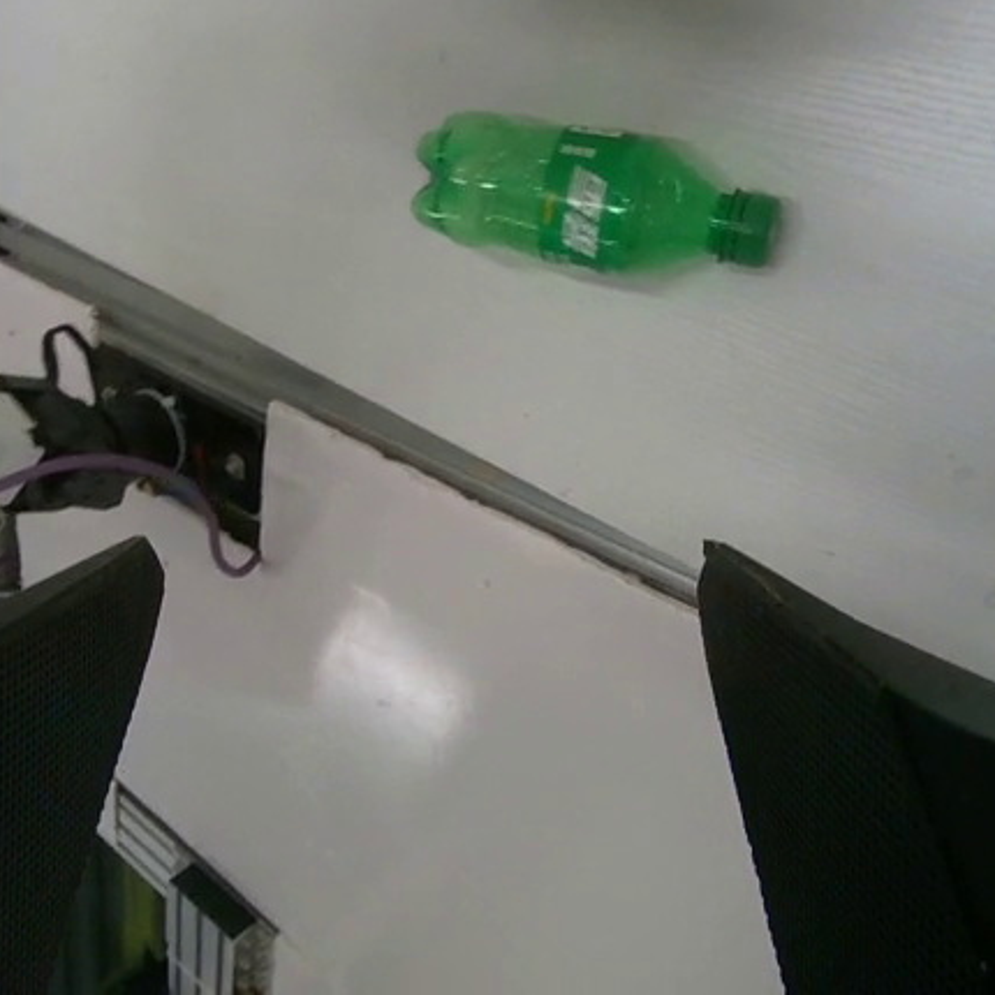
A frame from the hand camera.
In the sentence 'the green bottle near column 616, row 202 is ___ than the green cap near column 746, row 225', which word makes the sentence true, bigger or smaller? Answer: Bigger.
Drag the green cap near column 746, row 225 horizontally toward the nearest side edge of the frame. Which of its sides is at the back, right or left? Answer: Left.
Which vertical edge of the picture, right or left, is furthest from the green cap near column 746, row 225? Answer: Left.
